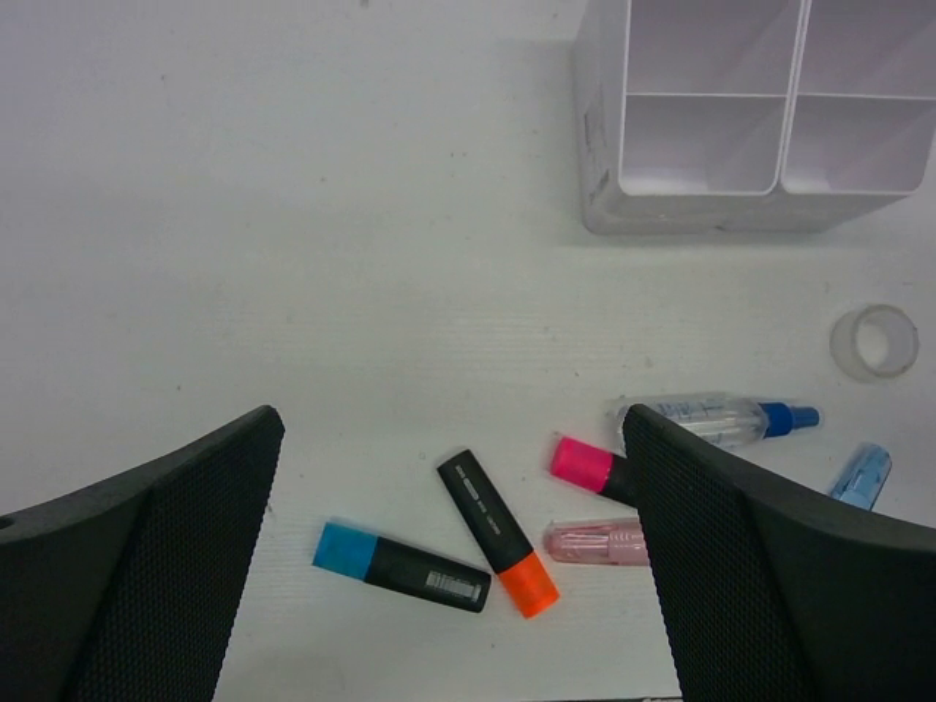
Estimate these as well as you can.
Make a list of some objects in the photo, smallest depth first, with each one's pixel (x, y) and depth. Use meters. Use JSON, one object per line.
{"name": "white compartment organizer", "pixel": [731, 114], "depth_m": 0.324}
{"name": "blue and black highlighter", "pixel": [373, 559], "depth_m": 0.329}
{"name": "orange and black highlighter", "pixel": [506, 549], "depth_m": 0.338}
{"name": "pink and black highlighter", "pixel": [598, 471], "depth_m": 0.349}
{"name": "pink plastic tube", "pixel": [600, 541], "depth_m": 0.349}
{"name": "clear bottle with blue cap", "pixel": [723, 420], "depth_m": 0.350}
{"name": "clear tape roll", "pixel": [872, 342], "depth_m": 0.394}

